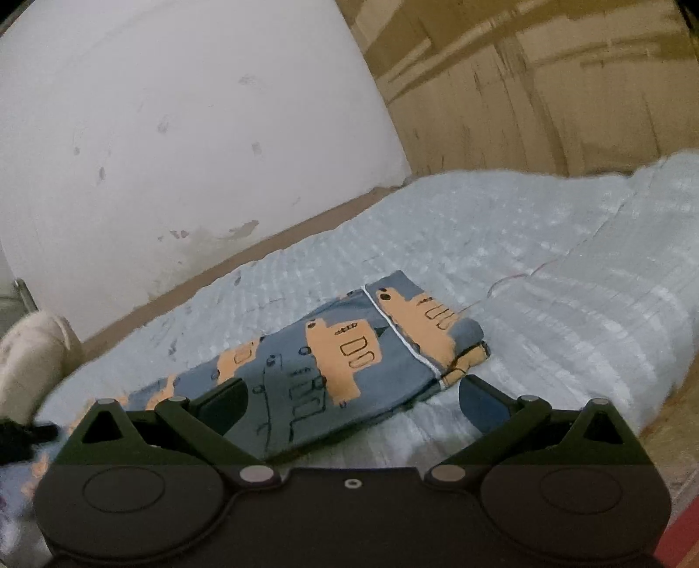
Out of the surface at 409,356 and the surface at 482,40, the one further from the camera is the surface at 482,40.
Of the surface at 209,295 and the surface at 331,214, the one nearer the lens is the surface at 209,295.
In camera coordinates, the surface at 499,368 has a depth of 0.156 metres.
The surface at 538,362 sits 0.146 metres from the camera.
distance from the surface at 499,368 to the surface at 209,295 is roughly 0.541 metres
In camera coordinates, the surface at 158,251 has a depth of 1.376 metres.
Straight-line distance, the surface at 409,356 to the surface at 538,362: 0.069 metres.
